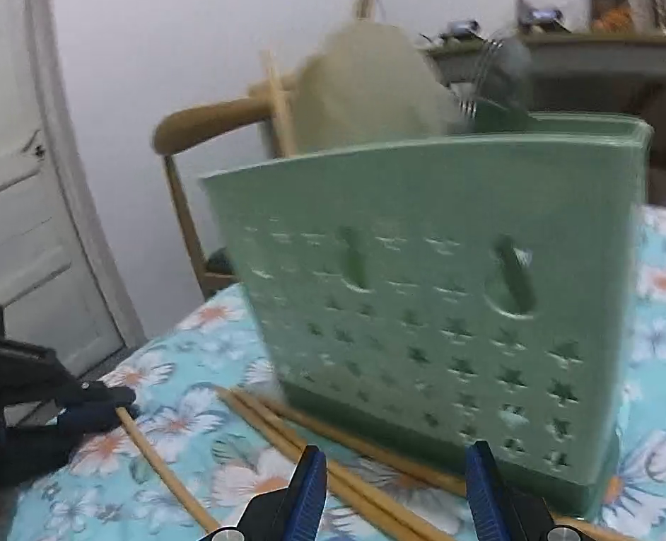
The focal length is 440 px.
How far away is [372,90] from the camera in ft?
0.446

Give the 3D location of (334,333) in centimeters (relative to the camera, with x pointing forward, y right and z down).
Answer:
(17.5, 0.0, 2.5)

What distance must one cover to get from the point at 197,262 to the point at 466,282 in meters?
0.846

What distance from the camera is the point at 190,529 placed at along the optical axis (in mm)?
165

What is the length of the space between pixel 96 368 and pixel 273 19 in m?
1.611

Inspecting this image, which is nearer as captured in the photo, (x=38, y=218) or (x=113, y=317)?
(x=38, y=218)

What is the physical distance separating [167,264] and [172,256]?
3.7cm

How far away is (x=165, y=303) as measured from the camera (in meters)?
1.520

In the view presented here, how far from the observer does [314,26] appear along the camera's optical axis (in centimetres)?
183.1

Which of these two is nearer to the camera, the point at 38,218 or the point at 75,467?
the point at 75,467

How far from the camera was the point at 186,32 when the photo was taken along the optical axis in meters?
1.421

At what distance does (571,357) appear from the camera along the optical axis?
105 mm

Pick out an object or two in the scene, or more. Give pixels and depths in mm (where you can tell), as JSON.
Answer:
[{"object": "upright chopstick", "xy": [281, 97]}, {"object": "cluttered side table", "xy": [633, 55], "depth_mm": 446}, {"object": "wooden chair", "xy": [202, 120], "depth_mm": 593}, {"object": "cream ladle", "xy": [365, 76], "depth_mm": 136}, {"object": "green star-punched utensil holder", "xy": [435, 281], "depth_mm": 126}]

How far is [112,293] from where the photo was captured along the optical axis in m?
1.531

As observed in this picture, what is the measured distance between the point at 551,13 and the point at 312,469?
1185 mm

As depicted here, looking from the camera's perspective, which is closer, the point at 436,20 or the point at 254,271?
the point at 254,271

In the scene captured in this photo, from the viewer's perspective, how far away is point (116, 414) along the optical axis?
26.4 centimetres

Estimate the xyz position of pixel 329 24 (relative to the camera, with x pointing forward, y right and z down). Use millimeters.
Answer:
(1885, -64, -1214)
